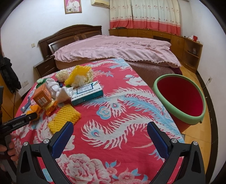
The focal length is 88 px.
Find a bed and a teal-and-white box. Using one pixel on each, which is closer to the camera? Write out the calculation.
Bed: pixel (113, 47), depth ≈ 86.9 cm
Teal-and-white box: pixel (87, 94), depth ≈ 22.0 cm
Compare the depths: 22.0 < 86.9
Answer: teal-and-white box
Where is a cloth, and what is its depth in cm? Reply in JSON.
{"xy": [113, 99], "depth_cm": 22.4}
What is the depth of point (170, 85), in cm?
34.1
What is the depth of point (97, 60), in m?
0.844
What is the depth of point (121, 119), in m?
0.177
